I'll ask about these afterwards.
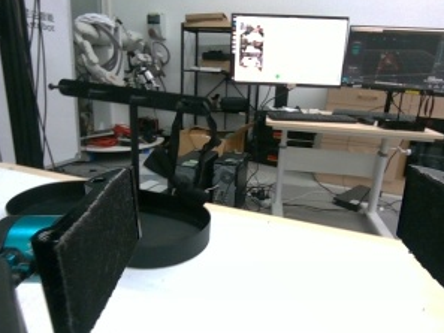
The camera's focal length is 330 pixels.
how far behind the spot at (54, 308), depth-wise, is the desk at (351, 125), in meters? 1.43 m
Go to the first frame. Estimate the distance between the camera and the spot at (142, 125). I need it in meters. 3.53 m
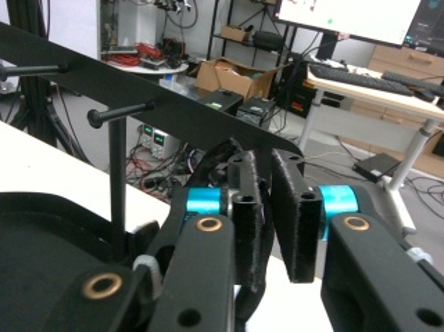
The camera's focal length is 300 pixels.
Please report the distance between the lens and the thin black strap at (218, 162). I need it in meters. 0.13 m
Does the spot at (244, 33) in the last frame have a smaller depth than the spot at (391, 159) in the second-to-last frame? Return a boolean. False
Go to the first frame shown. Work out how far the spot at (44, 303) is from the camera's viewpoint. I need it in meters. 0.31 m
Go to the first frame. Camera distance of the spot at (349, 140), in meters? 2.48 m
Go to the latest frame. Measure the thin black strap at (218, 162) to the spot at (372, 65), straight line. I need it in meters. 2.34 m
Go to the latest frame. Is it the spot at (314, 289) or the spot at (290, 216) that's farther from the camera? The spot at (314, 289)
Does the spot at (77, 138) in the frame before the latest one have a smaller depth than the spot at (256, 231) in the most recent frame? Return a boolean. False
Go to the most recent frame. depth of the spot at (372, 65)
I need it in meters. 2.09 m
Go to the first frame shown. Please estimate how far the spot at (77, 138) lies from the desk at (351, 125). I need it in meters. 2.06 m
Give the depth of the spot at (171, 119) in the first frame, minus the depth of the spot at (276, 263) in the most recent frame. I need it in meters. 3.40 m
